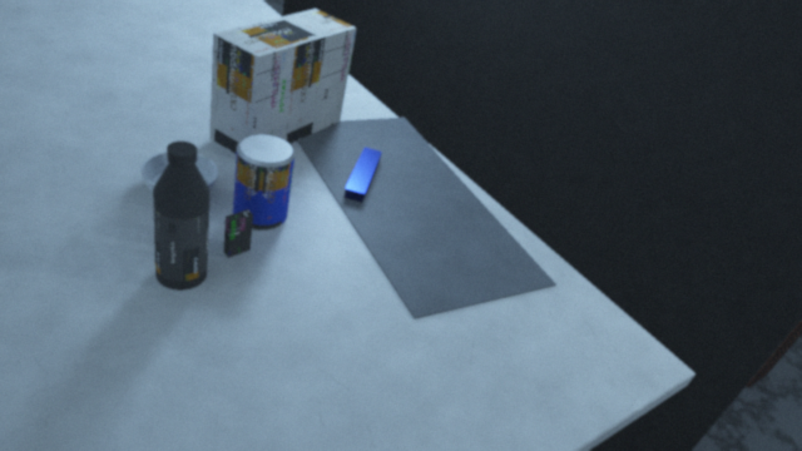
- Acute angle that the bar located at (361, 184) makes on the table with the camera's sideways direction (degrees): 80
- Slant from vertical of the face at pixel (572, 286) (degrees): 90
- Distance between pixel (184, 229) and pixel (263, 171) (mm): 142
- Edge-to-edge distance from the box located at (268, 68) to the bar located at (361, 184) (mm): 97
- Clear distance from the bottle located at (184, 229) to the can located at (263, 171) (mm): 87
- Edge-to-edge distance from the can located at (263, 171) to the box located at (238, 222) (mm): 31
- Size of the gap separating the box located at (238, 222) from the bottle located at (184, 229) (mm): 32
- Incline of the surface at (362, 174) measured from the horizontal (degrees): 1
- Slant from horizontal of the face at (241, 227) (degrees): 90
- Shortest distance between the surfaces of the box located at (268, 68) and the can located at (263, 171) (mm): 91
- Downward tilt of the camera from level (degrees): 36
